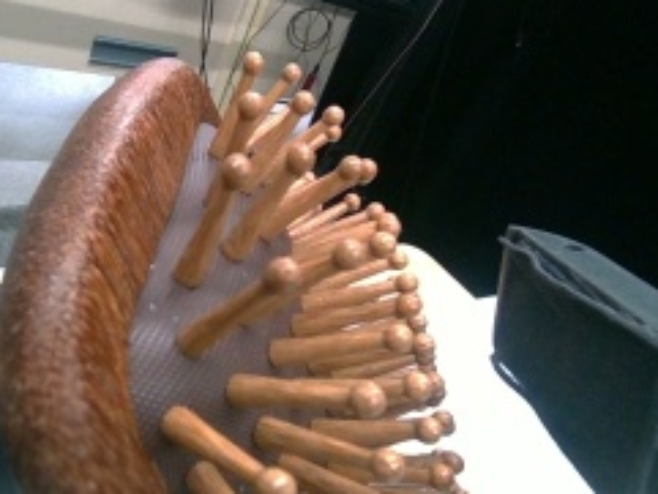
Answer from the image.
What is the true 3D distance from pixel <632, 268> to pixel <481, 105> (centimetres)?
47.5 cm.
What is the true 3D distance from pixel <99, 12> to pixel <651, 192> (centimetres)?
115.6 cm.
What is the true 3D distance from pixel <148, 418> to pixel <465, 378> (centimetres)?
38.2 cm.
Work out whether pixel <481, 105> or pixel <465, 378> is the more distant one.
Pixel <481, 105>.
